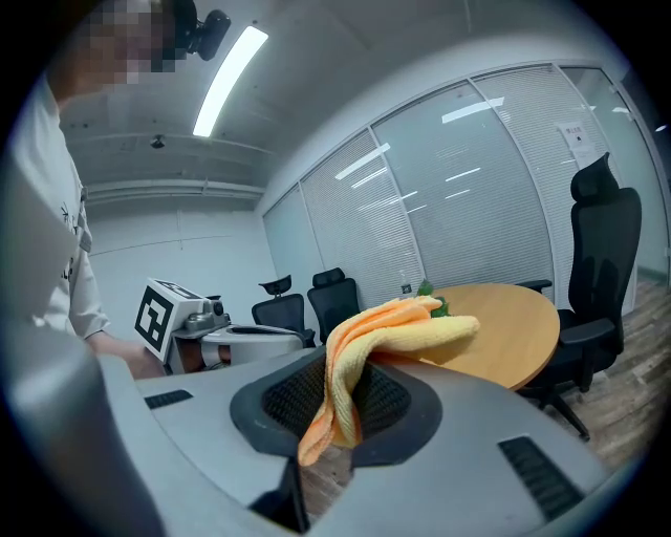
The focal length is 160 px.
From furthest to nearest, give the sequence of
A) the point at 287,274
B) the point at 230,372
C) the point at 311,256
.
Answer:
the point at 287,274, the point at 311,256, the point at 230,372

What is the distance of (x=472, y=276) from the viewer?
1037 mm

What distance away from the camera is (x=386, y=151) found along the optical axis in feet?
4.19

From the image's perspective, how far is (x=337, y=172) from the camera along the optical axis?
162.9cm

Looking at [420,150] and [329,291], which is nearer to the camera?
[420,150]

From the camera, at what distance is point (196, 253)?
79.48 inches

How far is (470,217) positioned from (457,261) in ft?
1.18

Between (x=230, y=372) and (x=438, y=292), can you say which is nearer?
(x=230, y=372)

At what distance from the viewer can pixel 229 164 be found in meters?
2.37

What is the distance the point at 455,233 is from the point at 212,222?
11.031 ft

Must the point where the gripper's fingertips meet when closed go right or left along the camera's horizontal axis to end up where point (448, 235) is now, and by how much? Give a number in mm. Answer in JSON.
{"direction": "right", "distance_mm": 891}

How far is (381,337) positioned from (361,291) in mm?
1624

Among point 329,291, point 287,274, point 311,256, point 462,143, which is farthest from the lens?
point 287,274

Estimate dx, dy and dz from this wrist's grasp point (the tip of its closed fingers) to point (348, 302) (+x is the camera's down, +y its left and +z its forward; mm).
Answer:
(303, -117, 1500)

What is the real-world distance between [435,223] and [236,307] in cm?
275.6

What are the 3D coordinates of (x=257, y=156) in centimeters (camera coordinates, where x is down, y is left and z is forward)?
(-216.4, 156.6, 252.4)

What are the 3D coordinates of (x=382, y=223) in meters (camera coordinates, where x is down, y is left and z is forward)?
(-0.413, -0.414, 1.428)

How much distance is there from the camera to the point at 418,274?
4.256 feet

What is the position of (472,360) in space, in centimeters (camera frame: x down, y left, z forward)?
(26.6, -38.7, 33.7)

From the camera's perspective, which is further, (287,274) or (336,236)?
(287,274)

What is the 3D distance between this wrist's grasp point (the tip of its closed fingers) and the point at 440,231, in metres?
1.38

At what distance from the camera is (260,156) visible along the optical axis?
8.234 feet

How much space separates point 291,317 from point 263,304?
1.063ft

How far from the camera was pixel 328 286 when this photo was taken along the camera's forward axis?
1668 millimetres

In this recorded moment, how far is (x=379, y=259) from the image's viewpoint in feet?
4.94

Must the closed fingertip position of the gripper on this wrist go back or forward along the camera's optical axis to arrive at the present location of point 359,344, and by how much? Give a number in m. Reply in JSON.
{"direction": "back", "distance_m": 0.024}

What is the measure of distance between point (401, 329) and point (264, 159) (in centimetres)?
339.3
